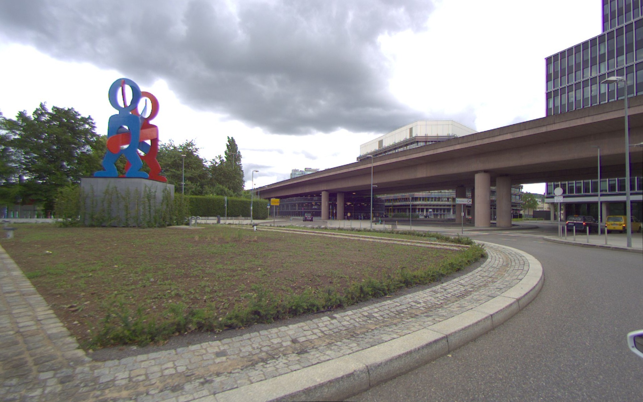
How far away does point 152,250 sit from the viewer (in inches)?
336

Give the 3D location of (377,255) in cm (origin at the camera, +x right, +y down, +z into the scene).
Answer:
(145, 134, 891)

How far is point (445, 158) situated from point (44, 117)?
184ft

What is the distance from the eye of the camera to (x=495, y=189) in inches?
1949

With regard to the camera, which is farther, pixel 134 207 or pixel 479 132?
pixel 479 132

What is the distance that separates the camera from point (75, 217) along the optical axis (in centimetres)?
1559

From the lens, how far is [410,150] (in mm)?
52957

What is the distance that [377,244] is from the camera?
11393 mm

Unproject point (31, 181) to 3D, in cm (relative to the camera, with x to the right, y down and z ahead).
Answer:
(-3585, -258, 4050)

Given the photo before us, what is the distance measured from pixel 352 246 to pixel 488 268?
419cm

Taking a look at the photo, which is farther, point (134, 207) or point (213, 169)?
point (213, 169)

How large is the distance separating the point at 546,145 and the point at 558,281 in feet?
128

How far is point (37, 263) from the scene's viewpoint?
6777mm

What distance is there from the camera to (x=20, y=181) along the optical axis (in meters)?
40.6

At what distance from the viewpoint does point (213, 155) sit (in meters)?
65.3

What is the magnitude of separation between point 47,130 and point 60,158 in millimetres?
5182

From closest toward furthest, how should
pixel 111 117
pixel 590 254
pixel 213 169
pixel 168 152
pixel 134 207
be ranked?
pixel 590 254
pixel 134 207
pixel 111 117
pixel 168 152
pixel 213 169

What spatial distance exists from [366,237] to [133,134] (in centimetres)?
1277

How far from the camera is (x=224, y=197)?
198ft

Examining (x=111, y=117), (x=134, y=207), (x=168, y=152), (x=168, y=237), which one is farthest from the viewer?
(x=168, y=152)

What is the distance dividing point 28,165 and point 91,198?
120 ft

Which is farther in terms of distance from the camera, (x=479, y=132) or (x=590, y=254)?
(x=479, y=132)

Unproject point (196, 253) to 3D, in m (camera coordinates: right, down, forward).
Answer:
(-3.23, 1.22, 8.37)
